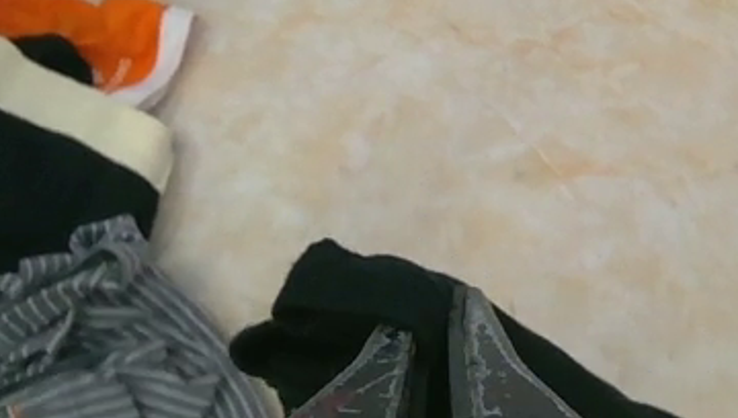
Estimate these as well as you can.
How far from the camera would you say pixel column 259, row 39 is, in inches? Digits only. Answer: 22.8
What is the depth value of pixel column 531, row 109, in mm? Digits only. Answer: 527
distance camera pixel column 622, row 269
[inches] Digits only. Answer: 18.4
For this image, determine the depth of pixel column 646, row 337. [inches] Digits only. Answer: 17.5
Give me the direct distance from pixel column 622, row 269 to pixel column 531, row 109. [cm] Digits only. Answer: 11.7
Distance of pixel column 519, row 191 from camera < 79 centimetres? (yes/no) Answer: Yes.
